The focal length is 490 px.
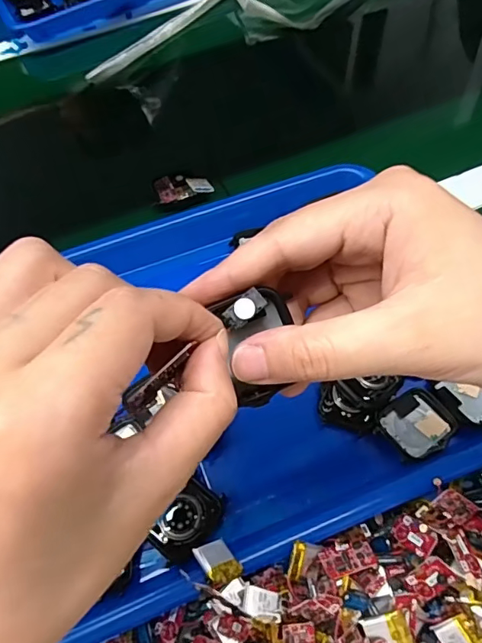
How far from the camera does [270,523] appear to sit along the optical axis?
285 mm

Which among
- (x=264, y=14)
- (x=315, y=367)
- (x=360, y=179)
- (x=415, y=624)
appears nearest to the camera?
(x=315, y=367)

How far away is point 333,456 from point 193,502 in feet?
0.290

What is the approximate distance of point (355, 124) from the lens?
6.554 feet

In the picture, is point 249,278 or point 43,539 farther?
point 249,278

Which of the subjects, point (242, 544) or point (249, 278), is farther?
point (242, 544)

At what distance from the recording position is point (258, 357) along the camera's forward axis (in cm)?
16.0

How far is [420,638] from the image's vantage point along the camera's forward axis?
0.816ft

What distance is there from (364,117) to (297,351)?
2.062m

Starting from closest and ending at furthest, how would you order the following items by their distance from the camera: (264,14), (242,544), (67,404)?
1. (67,404)
2. (242,544)
3. (264,14)

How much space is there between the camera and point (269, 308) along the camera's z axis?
178 mm

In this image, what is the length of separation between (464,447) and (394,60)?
1865 mm

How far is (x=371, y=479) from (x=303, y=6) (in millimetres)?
689

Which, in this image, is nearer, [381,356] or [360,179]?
[381,356]

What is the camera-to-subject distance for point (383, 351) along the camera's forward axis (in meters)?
0.148

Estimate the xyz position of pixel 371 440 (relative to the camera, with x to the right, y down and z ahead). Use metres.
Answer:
(0.079, 0.072, 0.297)

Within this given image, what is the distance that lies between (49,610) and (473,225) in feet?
0.527

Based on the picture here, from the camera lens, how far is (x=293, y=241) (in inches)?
6.40

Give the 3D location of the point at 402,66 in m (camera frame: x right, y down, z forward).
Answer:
(0.588, -0.931, 1.798)

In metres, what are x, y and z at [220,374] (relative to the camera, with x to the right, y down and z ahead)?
(-0.006, 0.016, 0.149)

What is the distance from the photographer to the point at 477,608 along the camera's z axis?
10.16 inches

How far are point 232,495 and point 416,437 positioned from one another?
0.383ft

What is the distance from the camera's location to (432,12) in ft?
5.340
